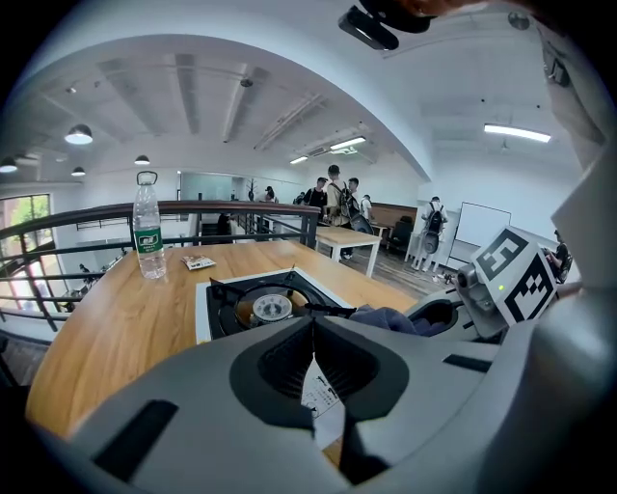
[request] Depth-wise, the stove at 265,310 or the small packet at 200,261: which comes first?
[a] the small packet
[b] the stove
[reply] b
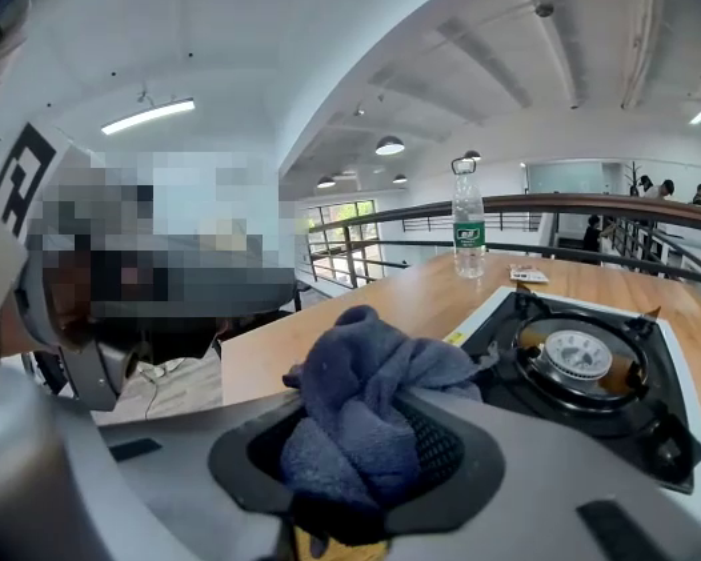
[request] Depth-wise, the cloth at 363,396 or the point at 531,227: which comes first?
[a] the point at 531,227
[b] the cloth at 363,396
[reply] b
